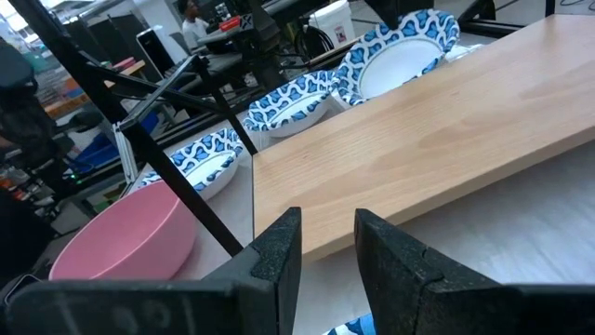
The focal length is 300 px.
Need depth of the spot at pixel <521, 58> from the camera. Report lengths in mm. 303
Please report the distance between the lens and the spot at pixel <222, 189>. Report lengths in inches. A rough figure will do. 16
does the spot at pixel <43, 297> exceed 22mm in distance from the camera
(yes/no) Yes
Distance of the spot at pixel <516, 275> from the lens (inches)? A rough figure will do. 7
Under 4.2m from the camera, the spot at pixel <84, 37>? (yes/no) Yes
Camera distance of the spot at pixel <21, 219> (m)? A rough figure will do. 1.41
